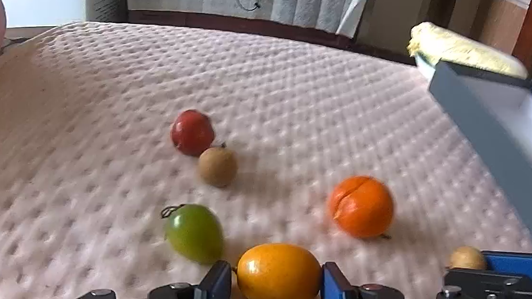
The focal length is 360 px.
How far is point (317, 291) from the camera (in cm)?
14.7
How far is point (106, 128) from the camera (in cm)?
26.2
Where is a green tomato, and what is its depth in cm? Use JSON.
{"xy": [193, 229], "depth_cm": 17.3}
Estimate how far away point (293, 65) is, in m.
0.431
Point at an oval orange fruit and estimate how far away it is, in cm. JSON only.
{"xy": [361, 203], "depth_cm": 20.3}
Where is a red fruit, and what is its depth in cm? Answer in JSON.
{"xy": [193, 136], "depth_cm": 24.3}
